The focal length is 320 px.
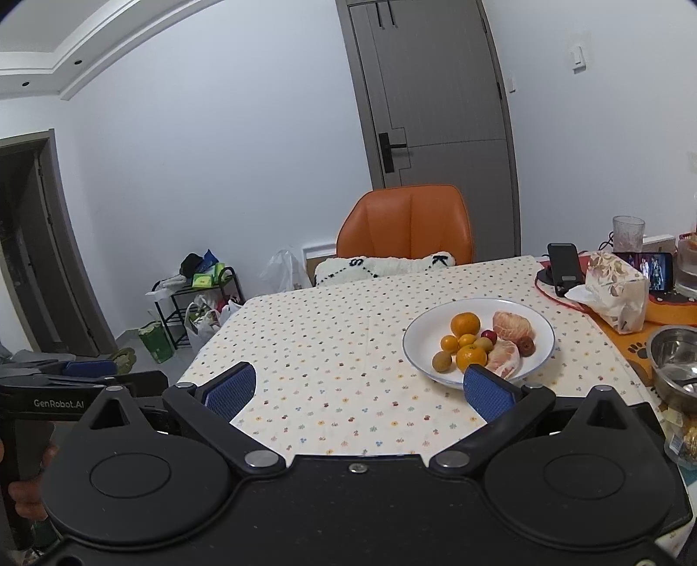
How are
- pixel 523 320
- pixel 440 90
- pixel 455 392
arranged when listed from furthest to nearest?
pixel 440 90, pixel 523 320, pixel 455 392

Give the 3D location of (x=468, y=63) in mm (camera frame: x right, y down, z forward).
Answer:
(635, -1293, 1467)

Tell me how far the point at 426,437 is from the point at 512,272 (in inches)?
18.00

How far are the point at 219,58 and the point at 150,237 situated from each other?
135.1cm

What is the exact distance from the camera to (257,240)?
198.7cm

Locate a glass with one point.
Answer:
(628,234)

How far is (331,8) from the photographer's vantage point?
1383 mm

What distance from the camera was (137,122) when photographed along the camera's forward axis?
1.68 metres

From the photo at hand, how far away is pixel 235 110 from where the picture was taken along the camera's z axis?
5.477 ft

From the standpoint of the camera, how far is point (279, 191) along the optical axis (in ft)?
6.10

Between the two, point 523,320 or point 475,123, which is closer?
point 523,320

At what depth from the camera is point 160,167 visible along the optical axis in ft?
5.96

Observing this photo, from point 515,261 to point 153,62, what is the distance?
8.109 ft

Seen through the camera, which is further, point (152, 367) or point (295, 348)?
point (152, 367)

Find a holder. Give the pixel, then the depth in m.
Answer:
(564, 266), 0.522 m

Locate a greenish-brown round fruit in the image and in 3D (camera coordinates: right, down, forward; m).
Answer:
[441,362], at (0.104, 0.093, 0.392)

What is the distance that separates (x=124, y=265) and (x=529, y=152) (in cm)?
291.7

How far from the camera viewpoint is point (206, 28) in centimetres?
142.7

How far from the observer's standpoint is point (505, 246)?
1.89m

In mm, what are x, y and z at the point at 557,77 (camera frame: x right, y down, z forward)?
(821, -868, 939)

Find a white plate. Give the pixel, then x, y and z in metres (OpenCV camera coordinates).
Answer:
(540, 322), at (0.251, 0.048, 0.396)

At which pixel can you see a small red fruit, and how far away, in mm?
(490, 335), 412 mm

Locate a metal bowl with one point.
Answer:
(675,353)
